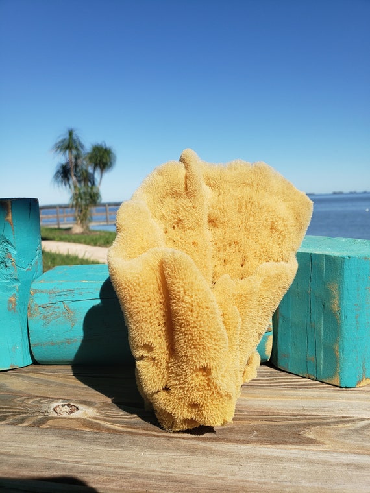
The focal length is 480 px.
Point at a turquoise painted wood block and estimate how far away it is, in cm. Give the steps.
Pixel: (83, 319)
Edges: (28, 307), (268, 358)
Span in the image = sqrt((268 - 28)^2 + (358 - 307)^2) = 245 px
Physical span: about 22.7 cm
Depth = focal length * physical span / span in the image = 480 * 22.7 / 245 = 44.5 cm
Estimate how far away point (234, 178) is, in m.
0.426
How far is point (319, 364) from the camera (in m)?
0.435
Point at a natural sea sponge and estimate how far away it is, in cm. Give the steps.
Pixel: (204, 279)
Edges: (172, 429), (229, 163)
Span in the image = sqrt((229 - 172)^2 + (429 - 163)^2) = 272 px
Physical span: about 23.2 cm
Depth = focal length * physical span / span in the image = 480 * 23.2 / 272 = 40.9 cm
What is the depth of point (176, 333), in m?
0.400
